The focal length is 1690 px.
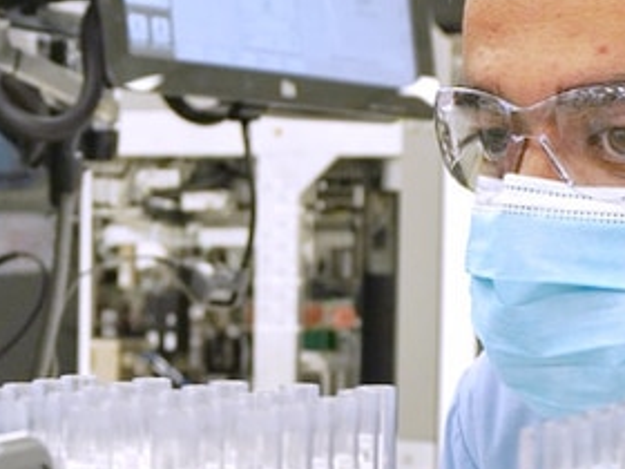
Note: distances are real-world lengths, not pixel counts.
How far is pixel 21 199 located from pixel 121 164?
5.34ft

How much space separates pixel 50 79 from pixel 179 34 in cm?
29

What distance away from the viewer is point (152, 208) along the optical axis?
4395 mm

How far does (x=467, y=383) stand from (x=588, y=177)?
52 cm

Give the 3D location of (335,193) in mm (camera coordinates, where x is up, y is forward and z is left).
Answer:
(99, 4055, -56)

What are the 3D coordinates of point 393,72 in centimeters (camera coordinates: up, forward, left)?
(29, 299, -14)

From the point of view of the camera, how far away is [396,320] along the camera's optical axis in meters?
3.78

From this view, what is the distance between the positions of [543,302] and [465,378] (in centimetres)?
45

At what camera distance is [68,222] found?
296 cm

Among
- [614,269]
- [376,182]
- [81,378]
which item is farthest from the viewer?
[376,182]

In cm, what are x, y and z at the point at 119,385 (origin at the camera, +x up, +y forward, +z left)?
(-12, 132, 15)

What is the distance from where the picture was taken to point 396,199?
3945 millimetres

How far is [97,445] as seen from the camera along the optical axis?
3.70 ft

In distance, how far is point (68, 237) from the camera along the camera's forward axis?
2.96 m

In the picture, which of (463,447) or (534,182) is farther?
(463,447)

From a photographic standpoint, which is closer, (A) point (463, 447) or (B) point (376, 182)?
(A) point (463, 447)

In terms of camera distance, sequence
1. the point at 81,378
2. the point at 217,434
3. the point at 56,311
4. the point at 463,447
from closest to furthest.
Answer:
the point at 217,434, the point at 81,378, the point at 463,447, the point at 56,311

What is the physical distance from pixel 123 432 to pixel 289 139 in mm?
2738

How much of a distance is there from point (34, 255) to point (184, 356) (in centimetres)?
144

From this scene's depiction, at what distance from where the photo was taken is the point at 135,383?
1329mm

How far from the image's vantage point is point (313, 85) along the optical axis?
281 cm

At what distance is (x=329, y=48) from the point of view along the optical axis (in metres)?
2.86

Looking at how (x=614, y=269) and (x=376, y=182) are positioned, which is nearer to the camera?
(x=614, y=269)
